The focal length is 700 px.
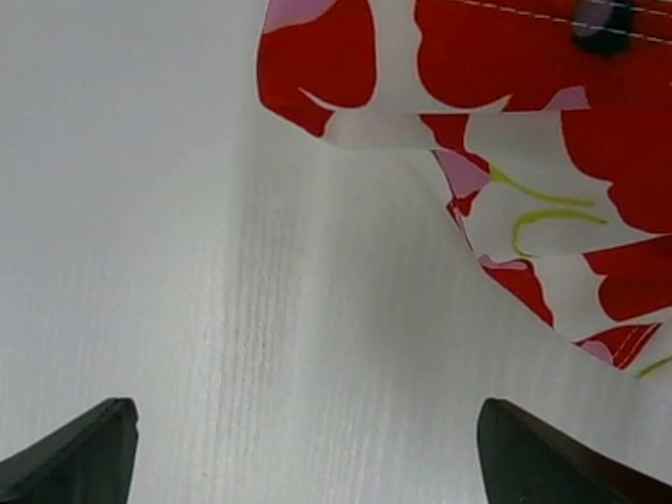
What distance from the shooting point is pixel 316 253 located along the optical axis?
0.23 m

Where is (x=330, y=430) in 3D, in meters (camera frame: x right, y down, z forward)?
(-0.002, 0.059, 0.227)

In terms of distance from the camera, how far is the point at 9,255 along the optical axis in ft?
0.83

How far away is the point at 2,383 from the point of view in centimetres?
25.6

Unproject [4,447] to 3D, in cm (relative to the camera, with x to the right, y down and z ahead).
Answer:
(-12.8, 7.5, 25.8)

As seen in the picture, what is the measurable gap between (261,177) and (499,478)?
0.429 feet

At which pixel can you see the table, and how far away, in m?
(307,417), 0.229 m

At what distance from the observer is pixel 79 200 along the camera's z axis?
0.24m

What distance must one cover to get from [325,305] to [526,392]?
0.224 ft

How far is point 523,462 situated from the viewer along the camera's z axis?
11.9cm

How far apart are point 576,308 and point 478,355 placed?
0.03 meters

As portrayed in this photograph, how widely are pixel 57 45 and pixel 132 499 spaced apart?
0.534ft

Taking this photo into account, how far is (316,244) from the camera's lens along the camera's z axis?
226mm

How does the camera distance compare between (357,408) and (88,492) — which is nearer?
(88,492)

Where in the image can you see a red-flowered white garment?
(628, 157)

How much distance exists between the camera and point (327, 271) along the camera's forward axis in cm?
22.5

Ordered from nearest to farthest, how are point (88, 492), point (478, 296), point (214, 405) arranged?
point (88, 492) → point (478, 296) → point (214, 405)

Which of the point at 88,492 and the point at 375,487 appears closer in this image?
the point at 88,492

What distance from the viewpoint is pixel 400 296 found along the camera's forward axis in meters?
0.22
